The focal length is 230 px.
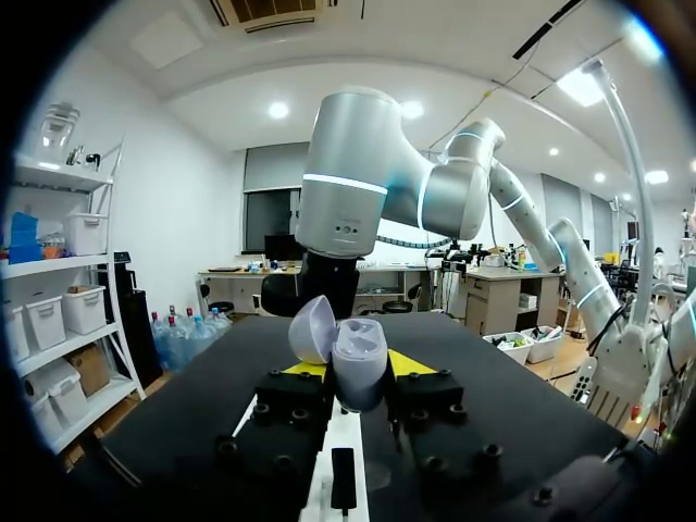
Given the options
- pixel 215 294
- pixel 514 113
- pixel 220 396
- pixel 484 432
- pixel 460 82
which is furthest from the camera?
pixel 215 294

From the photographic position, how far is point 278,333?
0.577m

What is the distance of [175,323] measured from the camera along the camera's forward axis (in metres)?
1.356

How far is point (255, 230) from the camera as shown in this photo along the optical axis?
3024 mm

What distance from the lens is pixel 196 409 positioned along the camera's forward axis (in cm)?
22.4

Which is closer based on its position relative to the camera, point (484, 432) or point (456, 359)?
point (484, 432)

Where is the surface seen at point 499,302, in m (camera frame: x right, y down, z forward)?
(1.148, 0.303, 1.596)

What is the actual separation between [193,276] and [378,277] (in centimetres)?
228.7

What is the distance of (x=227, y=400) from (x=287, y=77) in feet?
7.194

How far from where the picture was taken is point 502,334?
60.79 inches

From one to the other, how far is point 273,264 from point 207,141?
1.895m

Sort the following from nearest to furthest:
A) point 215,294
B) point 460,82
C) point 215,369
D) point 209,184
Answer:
point 215,369 < point 460,82 < point 209,184 < point 215,294

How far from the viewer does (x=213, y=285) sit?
107.93 inches

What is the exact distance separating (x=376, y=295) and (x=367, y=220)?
7.894 ft

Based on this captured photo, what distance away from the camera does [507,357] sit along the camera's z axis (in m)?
0.380

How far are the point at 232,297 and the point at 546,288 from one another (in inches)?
145.15

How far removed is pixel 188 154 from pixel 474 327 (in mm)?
3466

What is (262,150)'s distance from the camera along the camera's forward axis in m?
2.874

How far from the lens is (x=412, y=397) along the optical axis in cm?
7.1

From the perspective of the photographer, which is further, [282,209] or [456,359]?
[282,209]

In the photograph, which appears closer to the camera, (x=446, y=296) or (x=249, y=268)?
(x=249, y=268)

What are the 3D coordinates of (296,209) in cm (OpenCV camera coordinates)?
(-86.4, -78.1, 303.7)

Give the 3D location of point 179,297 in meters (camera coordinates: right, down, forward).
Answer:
(-1.908, 0.340, 1.886)
